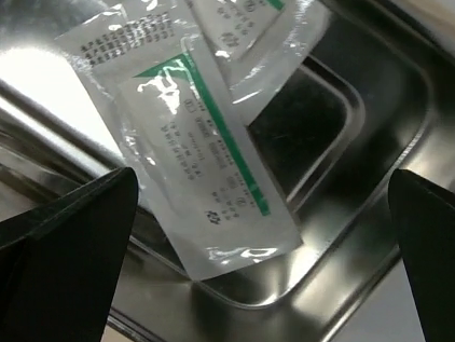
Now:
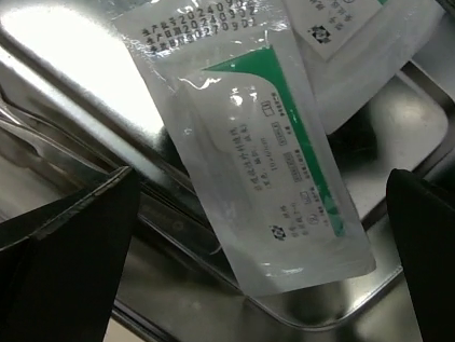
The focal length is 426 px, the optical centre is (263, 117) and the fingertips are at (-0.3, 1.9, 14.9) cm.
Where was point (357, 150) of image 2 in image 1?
[276, 137]
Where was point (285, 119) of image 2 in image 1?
[206, 113]
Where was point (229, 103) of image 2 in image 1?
[157, 103]
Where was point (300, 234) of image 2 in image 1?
[232, 217]
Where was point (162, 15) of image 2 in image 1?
[96, 33]
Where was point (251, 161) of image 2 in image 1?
[183, 154]
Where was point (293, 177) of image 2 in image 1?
[219, 165]
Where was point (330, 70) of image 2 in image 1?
[242, 69]
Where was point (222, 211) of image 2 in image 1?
[163, 202]
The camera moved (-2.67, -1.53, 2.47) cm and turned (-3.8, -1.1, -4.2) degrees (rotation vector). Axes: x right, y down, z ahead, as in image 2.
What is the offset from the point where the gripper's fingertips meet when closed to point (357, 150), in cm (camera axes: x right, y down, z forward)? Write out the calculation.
Same point in image 1: (276, 137)
Lens distortion: small
Corrected for the turn = (276, 137) rotated by (3.8, 1.1, 4.2) degrees = (284, 110)
Parallax in x = 284 − 357 = -73 px
Pixels from centre = 284 − 263 = 21 px
Depth = (focal length × move right − pixels from centre × move ahead) / parallax = (426 × (-2.67) − 21 × 2.47) / (-73) = (-1137.42 − 51.87) / (-73) = -1189.29 / (-73) = 16.3 cm
Right of the camera = (x − centre x) × depth / focal length = (357 − 263) × 16.3 / 426 = 3.6 cm
Down from the camera = (y − centre y) × depth / focal length = (150 − 117) × 16.3 / 426 = 1.3 cm
From the fingertips = (right, down, depth) − fingertips = (3.6, 1.3, 16.3) − (-0.3, 1.9, 14.9) = (3.9, -0.6, 1.4) cm
If I closed now, would that point be between the fingertips? maybe
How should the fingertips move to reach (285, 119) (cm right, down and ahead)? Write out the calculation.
Same point in image 1: (206, 113)
Lens distortion: small
Corrected for the turn = (206, 113) rotated by (3.8, 1.1, 4.2) degrees = (216, 81)
Parallax in x = 216 − 285 = -69 px
Pixels from centre = 216 − 263 = -47 px
Depth = (focal length × move right − pixels from centre × move ahead) / parallax = (426 × (-2.67) − (-47) × 2.47) / (-69) = (-1137.42 − (-116.09)) / (-69) = -1021.33 / (-69) = 14.8 cm
Right of the camera = (x − centre x) × depth / focal length = (285 − 263) × 14.8 / 426 = 0.8 cm
Down from the camera = (y − centre y) × depth / focal length = (119 − 117) × 14.8 / 426 = 0.1 cm
From the fingertips = (right, down, depth) − fingertips = (0.8, 0.1, 14.8) − (-0.3, 1.9, 14.9) = (1.1, -1.8, -0.1) cm
If I closed now, would that point be between the fingertips? maybe
